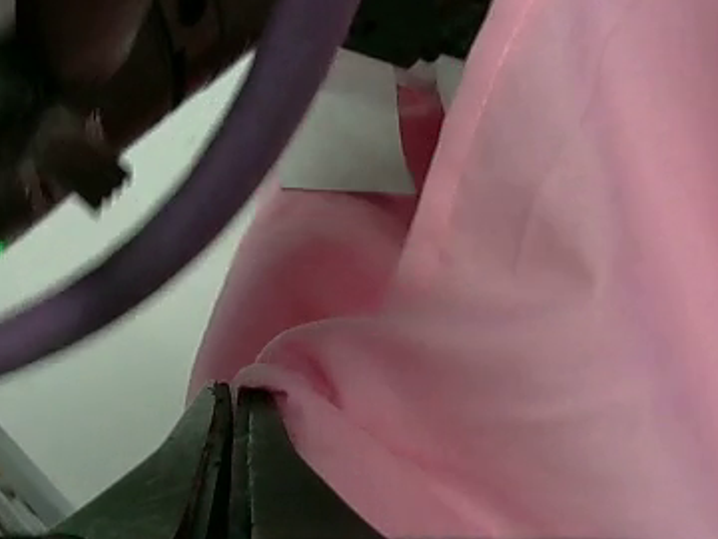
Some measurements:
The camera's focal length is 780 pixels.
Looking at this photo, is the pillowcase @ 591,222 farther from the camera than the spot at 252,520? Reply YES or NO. YES
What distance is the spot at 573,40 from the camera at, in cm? 19.5 cm
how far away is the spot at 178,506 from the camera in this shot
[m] 0.083 m
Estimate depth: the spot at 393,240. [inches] 8.0 in
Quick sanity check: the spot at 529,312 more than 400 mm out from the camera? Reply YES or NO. NO
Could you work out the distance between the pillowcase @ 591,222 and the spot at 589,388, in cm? 4.4 cm
